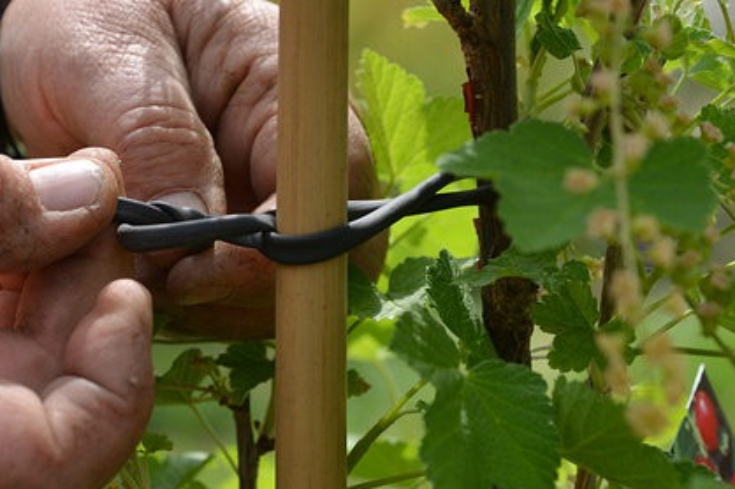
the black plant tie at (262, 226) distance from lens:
47.2 cm
